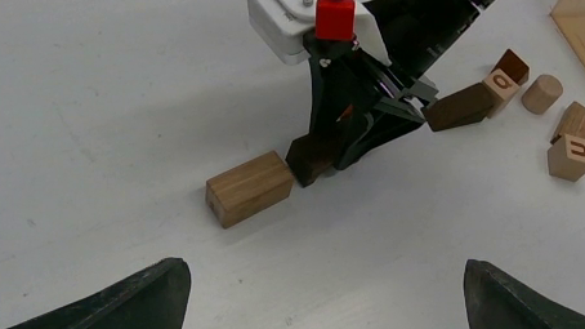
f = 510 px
Would the reddish cube @ (335, 14) have a smaller row number than the tan block @ (262, 182) in an image array where row 0 is the top? Answer in JSON.
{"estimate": "yes"}
If this image loads line by line from the bottom up, which of the reddish cube @ (335, 14) or the tan block @ (262, 182) appears on screen first? Answer in JSON.
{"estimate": "the tan block"}
Which of the gripper's sides, right or left, faces away from the tan block @ (262, 182) from the wrist camera's view? Answer in JSON.
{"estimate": "right"}
Applying a synthetic depth-of-field filter focused right near the lens, which would lose more detail, the tan block @ (262, 182) or the reddish cube @ (335, 14)? Answer in JSON.
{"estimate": "the tan block"}
